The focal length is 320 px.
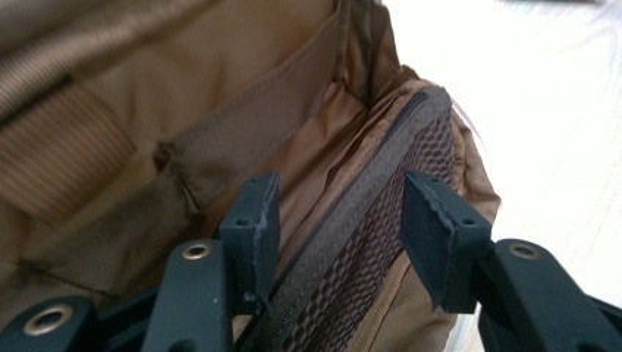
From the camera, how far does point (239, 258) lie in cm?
7.3

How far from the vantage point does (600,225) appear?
0.167 m

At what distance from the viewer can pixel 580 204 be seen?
6.82 inches

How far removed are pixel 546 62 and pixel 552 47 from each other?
21 millimetres

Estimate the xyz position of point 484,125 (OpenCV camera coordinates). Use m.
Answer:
(0.111, -0.033, 0.203)

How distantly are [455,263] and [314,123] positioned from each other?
0.428 feet

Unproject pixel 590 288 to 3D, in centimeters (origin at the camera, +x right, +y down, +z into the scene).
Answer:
(13.2, 5.3, 14.9)

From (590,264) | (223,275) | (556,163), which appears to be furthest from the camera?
(556,163)

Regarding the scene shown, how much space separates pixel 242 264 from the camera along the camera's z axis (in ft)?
0.240

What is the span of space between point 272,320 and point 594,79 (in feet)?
0.918

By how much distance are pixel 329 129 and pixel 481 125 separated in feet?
0.327

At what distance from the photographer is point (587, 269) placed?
0.154 m

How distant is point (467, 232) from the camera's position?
0.228ft

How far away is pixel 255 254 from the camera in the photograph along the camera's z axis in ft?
0.239

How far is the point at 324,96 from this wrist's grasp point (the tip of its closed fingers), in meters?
0.098

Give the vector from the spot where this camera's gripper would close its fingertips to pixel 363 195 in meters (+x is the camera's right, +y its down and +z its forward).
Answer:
(0.010, 0.000, 0.005)

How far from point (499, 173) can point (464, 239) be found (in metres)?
0.138

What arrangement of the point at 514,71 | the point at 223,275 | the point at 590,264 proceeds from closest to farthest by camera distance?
the point at 223,275, the point at 590,264, the point at 514,71

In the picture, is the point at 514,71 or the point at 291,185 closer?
the point at 291,185

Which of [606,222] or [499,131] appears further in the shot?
[499,131]

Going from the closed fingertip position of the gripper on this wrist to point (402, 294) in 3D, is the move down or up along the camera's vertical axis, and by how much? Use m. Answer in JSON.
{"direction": "down", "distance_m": 0.042}

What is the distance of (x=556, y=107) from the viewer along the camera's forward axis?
0.693 feet

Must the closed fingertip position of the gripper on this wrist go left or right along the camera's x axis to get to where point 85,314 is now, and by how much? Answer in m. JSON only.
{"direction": "left", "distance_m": 0.048}

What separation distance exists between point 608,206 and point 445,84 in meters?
0.117

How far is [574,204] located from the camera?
0.568ft

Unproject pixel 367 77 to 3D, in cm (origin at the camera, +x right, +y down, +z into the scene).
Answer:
(3.3, -5.9, 18.9)
